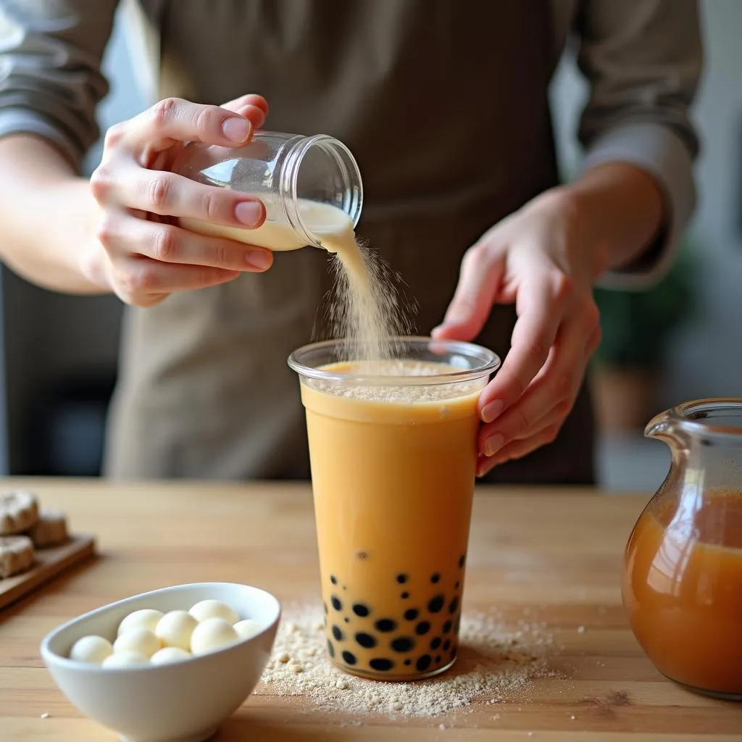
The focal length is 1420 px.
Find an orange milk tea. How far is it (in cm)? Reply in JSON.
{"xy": [393, 514], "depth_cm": 61.8}
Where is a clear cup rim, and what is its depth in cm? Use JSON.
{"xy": [392, 380], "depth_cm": 60.6}
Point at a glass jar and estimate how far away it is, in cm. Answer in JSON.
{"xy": [283, 188], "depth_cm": 59.9}
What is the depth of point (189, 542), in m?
0.782
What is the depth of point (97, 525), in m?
0.814
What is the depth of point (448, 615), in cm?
63.9
